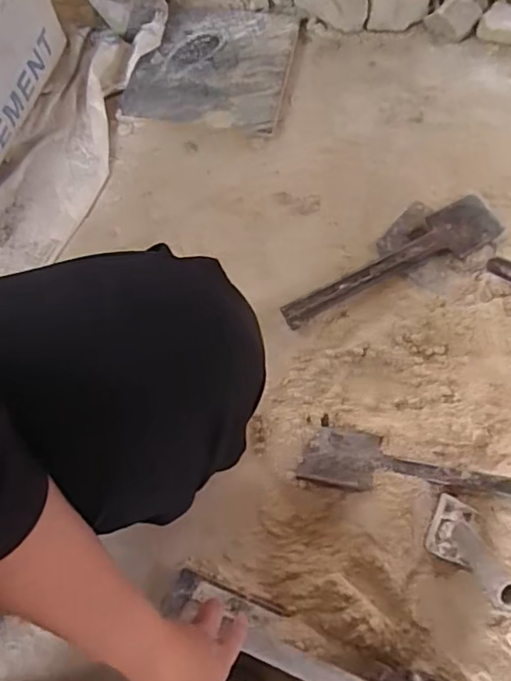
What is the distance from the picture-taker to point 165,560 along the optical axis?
0.650m

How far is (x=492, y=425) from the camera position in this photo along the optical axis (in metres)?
0.636

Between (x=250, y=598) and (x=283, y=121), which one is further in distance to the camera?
(x=283, y=121)

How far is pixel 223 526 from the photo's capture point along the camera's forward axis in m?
0.664

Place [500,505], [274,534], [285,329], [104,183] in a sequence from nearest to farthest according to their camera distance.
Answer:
[500,505] < [274,534] < [285,329] < [104,183]

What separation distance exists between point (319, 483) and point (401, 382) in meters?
0.162

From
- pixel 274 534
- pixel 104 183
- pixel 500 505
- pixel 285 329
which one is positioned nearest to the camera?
pixel 500 505

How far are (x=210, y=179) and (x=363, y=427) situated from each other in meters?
0.412

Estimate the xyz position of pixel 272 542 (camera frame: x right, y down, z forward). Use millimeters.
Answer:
(20, 233, 653)

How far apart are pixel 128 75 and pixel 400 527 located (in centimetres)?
76.0

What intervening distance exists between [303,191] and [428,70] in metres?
0.308

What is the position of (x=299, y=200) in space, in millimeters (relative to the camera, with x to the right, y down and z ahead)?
(65, -205, 789)

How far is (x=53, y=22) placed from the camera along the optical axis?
0.793 m

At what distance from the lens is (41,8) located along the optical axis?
776 millimetres

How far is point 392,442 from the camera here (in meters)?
0.640

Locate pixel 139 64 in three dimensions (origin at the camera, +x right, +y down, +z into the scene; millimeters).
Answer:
(-184, -440, 846)

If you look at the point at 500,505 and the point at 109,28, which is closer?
the point at 500,505

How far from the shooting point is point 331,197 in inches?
31.10

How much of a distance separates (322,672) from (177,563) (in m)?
0.210

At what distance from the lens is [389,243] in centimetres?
76.5

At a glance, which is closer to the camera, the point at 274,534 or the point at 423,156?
the point at 274,534

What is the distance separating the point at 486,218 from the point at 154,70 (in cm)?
55.5

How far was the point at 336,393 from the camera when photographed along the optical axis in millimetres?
690
